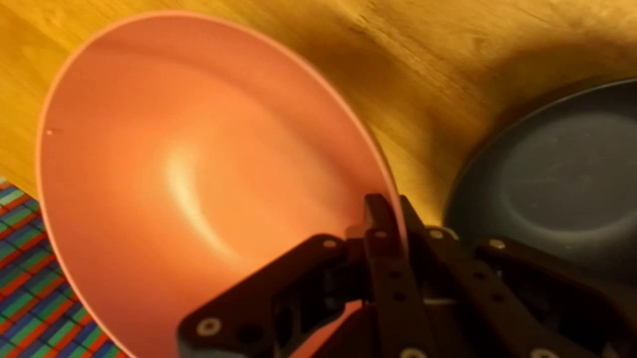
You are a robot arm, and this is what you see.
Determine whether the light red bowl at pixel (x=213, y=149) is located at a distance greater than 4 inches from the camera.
Yep
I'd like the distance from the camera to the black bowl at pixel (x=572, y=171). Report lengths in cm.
About 24.2 centimeters
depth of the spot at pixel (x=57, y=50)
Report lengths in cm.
About 31.6 centimeters
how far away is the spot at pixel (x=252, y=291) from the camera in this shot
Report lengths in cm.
About 9.6 centimeters
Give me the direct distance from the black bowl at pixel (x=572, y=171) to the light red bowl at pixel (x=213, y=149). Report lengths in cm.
About 23.0 centimeters
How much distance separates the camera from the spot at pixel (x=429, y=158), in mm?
About 268 millimeters
